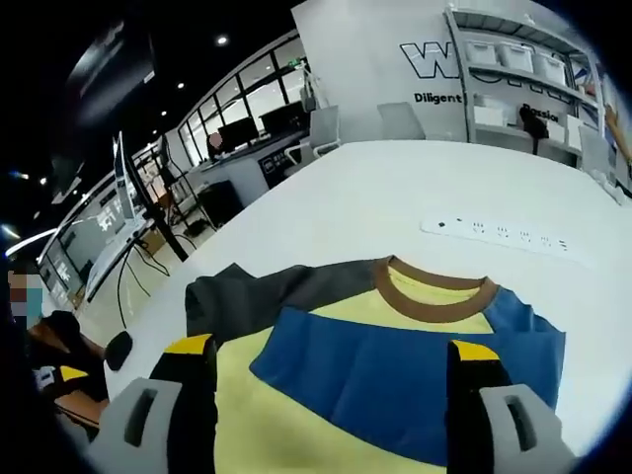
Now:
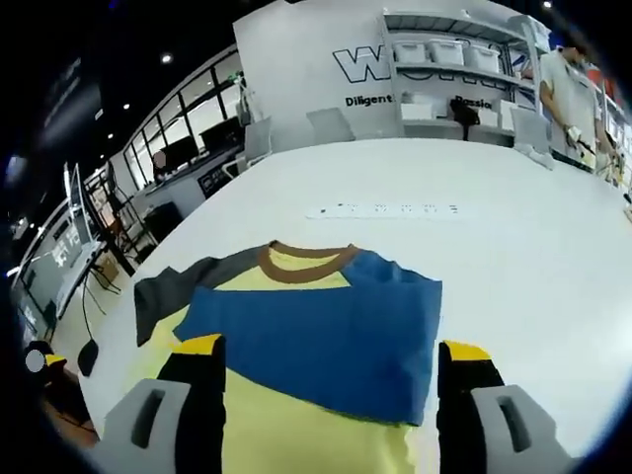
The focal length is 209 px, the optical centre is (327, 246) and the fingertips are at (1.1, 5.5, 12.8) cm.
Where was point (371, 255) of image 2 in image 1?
[510, 295]
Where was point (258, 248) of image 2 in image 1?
[369, 262]
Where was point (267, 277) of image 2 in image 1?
[391, 309]
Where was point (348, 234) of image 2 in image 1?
[476, 261]
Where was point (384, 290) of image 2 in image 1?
[524, 341]
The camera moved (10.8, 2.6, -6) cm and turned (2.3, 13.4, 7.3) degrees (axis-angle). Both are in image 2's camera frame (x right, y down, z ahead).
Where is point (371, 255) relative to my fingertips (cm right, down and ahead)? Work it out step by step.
Match in image 1: (510, 295)
Lens distortion: too large to triangulate
Estimated depth ≈ 25.6 cm
Right of the camera = (x - centre x) · depth / focal length = (371 - 327) · 25.6 / 209 = 5.4 cm
Down from the camera = (y - centre y) · depth / focal length = (255 - 246) · 25.6 / 209 = 1.1 cm
Offset = (right, down, depth) - fingertips = (5.4, 1.1, 25.6) - (1.1, 5.5, 12.8) = (4.3, -4.4, 12.8) cm
Would the fingertips close on that exact spot? no
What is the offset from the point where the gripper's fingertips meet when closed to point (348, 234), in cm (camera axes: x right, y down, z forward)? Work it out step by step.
Match in image 1: (476, 261)
Lens distortion: too large to triangulate
Estimated depth ≈ 30.7 cm
Right of the camera = (x - centre x) · depth / focal length = (348 - 327) · 30.7 / 209 = 3.1 cm
Down from the camera = (y - centre y) · depth / focal length = (234 - 246) · 30.7 / 209 = -1.8 cm
Offset = (right, down, depth) - fingertips = (3.1, -1.8, 30.7) - (1.1, 5.5, 12.8) = (2.0, -7.3, 17.9) cm
Would the fingertips close on that exact spot? no
